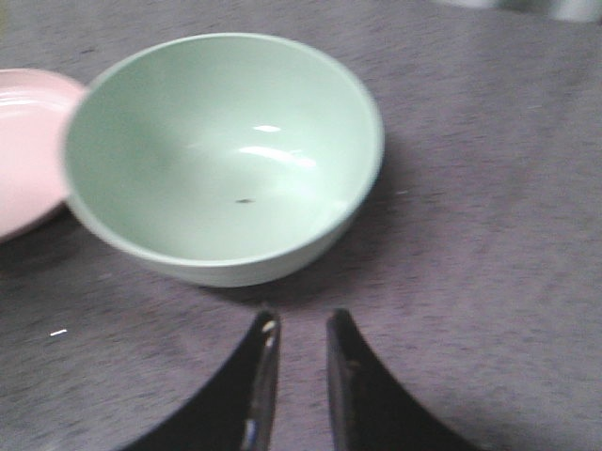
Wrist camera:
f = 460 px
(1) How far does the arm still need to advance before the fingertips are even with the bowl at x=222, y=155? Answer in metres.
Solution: 0.273 metres
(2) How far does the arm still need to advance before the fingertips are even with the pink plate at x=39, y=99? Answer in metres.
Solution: 0.348 metres
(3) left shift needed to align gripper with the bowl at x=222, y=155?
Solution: yes
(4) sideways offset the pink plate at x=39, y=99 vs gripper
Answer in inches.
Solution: left 9.6 inches
